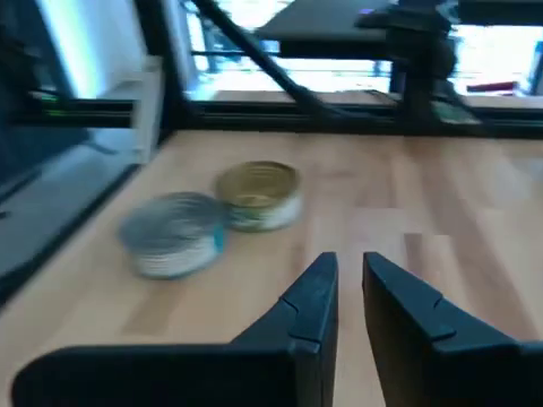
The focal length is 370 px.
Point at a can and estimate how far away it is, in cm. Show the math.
Pixel: (259, 185)
Edge pixels: (221, 200), (299, 191)
Size in the image = √((299 - 221)² + (200 - 191)²) = 79 px
Actual size ≈ 7.6 cm
Distance = focal length · actual size / size in the image = 370 · 7.6 / 79 = 35.6 cm
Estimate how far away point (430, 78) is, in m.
0.49
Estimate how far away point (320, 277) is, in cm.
8.5
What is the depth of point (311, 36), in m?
1.07
